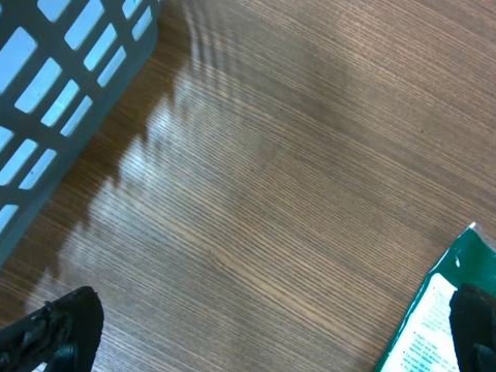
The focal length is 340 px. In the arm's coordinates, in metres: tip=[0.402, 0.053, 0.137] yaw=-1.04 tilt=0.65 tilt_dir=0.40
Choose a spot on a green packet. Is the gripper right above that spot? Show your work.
Green packet: pixel (431, 309)
Spot straight below the gripper: (254, 271)
Offset right in the picture ≈ 0.126 m
Offset up in the picture ≈ -0.026 m
Picture right, in the arm's axes = (cos(yaw), sin(yaw)) = (cos(-1.04), sin(-1.04)) = (0.506, -0.862)
Picture up, in the arm's axes = (-sin(yaw), cos(yaw)) = (0.862, 0.506)
Move = offset right · picture right + offset up · picture up = 0.126 · (0.506, -0.862) + (-0.026) · (0.862, 0.506) = (0.041, -0.122) m
Target = tip + move = (0.402, 0.053) + (0.041, -0.122) = (0.443, -0.069) m
Distance to move = √(0.041² + (-0.122)²) = 0.129 m
Lined up (within 0.02 m)? 0.129 ≥ 0.02, so no
